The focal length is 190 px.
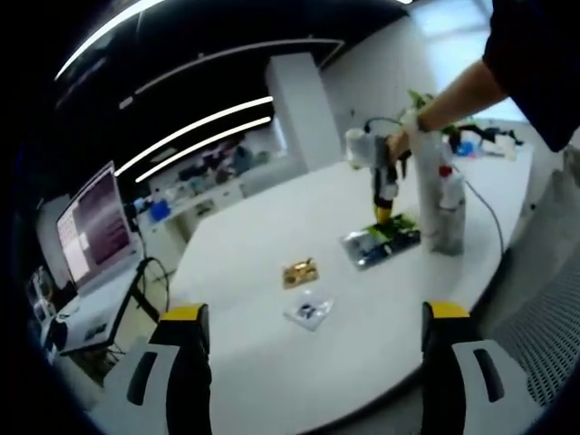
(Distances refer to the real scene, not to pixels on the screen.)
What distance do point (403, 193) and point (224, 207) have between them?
2168 millimetres

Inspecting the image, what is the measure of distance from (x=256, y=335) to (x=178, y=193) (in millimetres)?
5321

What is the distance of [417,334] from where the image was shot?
0.166 metres

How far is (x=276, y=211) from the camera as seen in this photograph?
712mm

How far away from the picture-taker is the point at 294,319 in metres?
0.248

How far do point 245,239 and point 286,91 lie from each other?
8.597ft

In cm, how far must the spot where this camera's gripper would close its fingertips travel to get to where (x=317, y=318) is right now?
13.9

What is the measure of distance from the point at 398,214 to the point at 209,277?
479 millimetres

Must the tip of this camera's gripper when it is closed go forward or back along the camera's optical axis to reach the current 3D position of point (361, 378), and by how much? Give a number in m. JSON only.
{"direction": "forward", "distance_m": 0.021}

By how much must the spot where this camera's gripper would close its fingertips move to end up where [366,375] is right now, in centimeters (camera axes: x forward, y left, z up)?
(2.2, -6.1, -10.7)

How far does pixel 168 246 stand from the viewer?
204.5 cm

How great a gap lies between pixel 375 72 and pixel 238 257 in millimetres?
3020

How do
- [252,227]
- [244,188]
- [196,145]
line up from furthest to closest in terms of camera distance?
1. [196,145]
2. [244,188]
3. [252,227]

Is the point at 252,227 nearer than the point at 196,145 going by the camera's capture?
Yes

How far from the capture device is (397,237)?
13.28 inches

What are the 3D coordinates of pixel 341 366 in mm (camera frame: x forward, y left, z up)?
(165, -34, -156)

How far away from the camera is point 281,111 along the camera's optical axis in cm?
264.3

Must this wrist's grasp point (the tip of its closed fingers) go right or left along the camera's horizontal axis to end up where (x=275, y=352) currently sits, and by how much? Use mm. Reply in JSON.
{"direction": "left", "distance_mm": 41}

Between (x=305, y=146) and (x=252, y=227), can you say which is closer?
(x=252, y=227)

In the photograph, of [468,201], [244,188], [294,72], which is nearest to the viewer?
[468,201]

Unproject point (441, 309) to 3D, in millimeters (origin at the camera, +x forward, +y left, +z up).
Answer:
(80, -72, -47)

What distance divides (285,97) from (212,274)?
8.897ft

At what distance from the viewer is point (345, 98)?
285.3 cm

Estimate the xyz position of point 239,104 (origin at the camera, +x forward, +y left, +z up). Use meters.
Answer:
(3.592, 1.615, 2.711)

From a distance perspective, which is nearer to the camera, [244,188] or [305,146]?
[244,188]

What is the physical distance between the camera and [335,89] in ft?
9.547

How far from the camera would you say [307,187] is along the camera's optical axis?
91.3 cm
